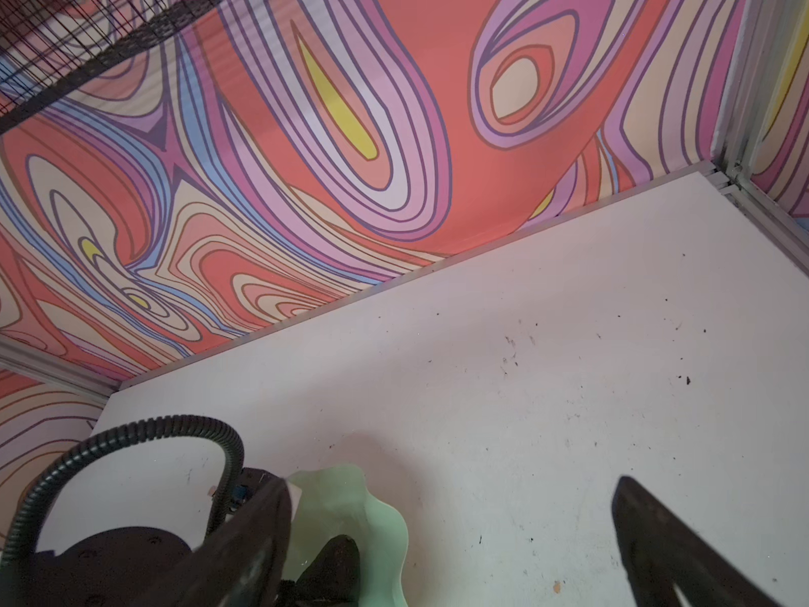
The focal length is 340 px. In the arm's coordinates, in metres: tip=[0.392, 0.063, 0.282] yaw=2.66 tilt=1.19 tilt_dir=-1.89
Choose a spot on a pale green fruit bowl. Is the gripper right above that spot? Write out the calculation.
Pale green fruit bowl: at (339, 509)
Spot straight below the gripper: (559, 565)
Gap right in the image ~ -0.209 m
Gap up in the image ~ 0.048 m
Image right, in the arm's axes = (cos(yaw), sin(yaw)) = (cos(2.66), sin(2.66)) = (-0.886, 0.463)
Image up, in the arm's axes = (-sin(yaw), cos(yaw)) = (-0.463, -0.886)
Move = gap right * image right + gap up * image up = -0.209 * (-0.886, 0.463) + 0.048 * (-0.463, -0.886) = (0.163, -0.139) m
Goal = tip + move = (0.392, 0.063) + (0.163, -0.139) = (0.555, -0.076) m
Length of the move = sqrt(0.163**2 + (-0.139)**2) = 0.214 m
Lined up (within 0.02 m)? 0.214 >= 0.02, so no
